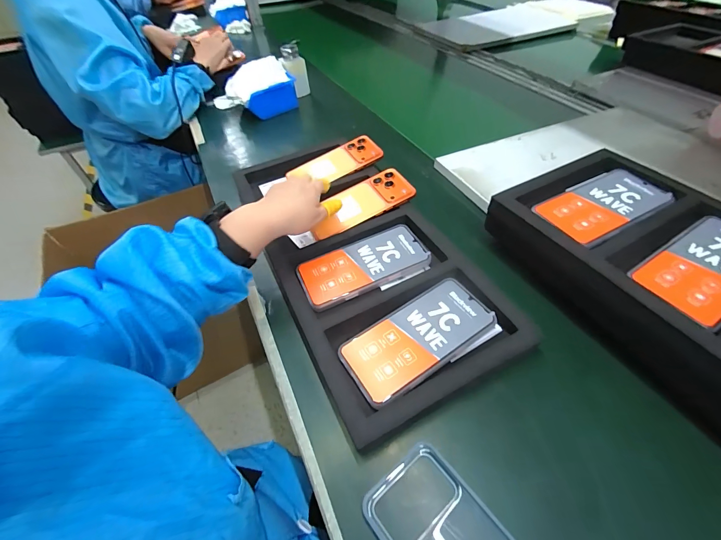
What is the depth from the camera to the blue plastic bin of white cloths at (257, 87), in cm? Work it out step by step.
Edge pixels: (226, 96), (287, 72)
Physical size across the view ~ 15.1 cm
Size in the image = sqrt((287 - 226)**2 + (96 - 72)**2) = 66 px
Focal length ~ 320 px
Distance from the camera = focal length * physical size / size in the image = 320 * 15.1 / 66 = 73.2 cm
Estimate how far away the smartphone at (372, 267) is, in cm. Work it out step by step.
Edge pixels: (305, 293), (424, 245)
Physical size across the view ~ 16.7 cm
Size in the image = sqrt((424 - 305)**2 + (293 - 245)**2) = 128 px
Distance from the camera = focal length * physical size / size in the image = 320 * 16.7 / 128 = 41.8 cm
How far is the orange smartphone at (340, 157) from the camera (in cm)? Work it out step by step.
Edge pixels: (286, 176), (367, 136)
Physical size across the view ~ 15.6 cm
Size in the image = sqrt((367 - 286)**2 + (176 - 136)**2) = 90 px
Distance from the camera = focal length * physical size / size in the image = 320 * 15.6 / 90 = 55.5 cm
